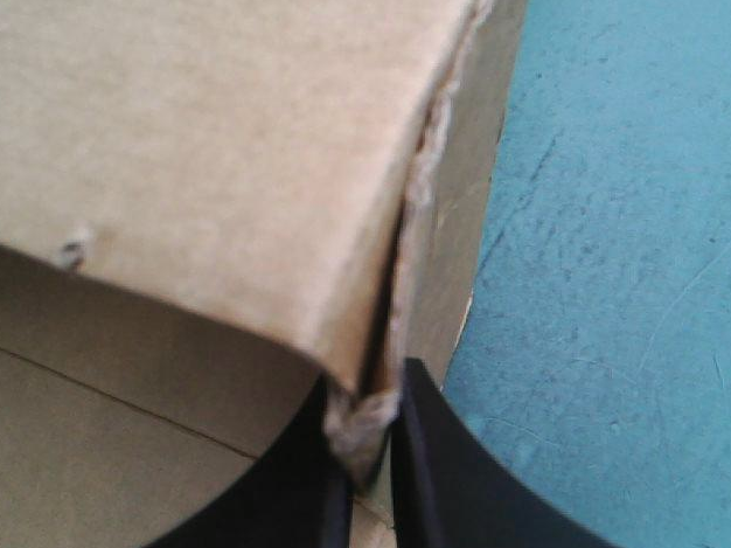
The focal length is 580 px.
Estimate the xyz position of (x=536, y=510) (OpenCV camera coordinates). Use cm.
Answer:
(2.0, 2.8, 7.0)

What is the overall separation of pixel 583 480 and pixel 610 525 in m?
0.017

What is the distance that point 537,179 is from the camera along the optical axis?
0.273 metres

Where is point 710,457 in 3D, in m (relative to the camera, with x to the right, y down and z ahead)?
(0.132, 0.070, 0.226)

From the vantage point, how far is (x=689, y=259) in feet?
0.821

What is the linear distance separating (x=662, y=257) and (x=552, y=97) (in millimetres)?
94

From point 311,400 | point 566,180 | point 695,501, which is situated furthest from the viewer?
point 566,180

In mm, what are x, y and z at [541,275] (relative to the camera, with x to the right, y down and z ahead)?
(78, 0, 257)

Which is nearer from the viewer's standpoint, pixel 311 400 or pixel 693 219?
pixel 311 400

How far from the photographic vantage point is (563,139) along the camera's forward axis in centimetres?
27.7

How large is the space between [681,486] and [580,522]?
40 millimetres

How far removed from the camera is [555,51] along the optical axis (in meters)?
0.293

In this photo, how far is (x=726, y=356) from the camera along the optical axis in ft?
0.774

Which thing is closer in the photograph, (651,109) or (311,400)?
(311,400)

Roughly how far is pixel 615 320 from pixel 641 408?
0.036m

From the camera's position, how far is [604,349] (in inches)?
9.58

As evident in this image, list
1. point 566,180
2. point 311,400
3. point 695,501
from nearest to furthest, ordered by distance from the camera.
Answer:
point 311,400
point 695,501
point 566,180

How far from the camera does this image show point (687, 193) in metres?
0.260

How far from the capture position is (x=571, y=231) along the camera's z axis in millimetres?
262

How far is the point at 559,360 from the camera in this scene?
24.4 centimetres

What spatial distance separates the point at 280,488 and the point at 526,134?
0.800ft

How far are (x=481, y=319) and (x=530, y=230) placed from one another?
48 mm
